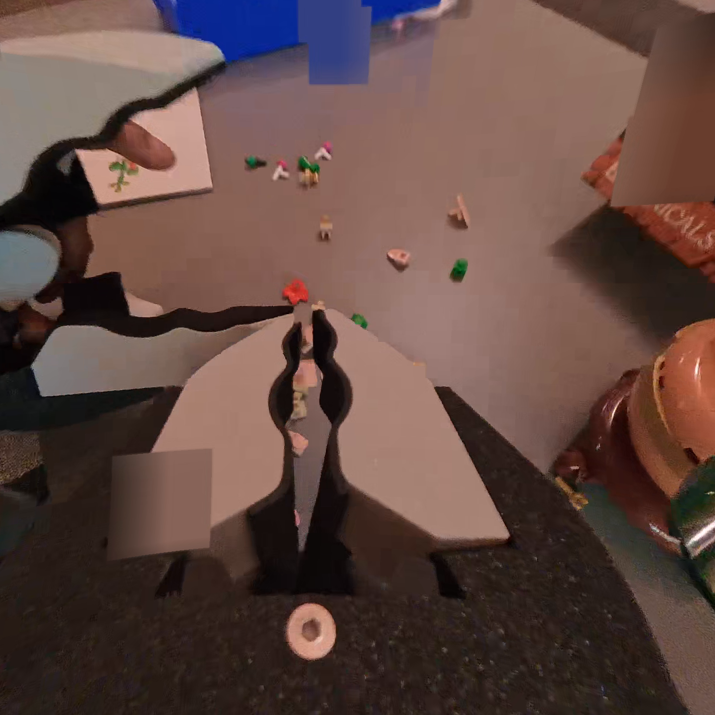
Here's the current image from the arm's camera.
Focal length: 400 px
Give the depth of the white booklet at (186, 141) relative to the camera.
The white booklet at (186, 141) sits about 30.1 cm away.

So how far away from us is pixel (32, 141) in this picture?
Around 9.6 cm.

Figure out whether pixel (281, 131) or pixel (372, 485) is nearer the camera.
Looks like pixel (372, 485).

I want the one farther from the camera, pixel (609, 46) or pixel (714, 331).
Pixel (609, 46) is further away.

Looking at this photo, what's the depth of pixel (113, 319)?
It's about 13.1 cm away.

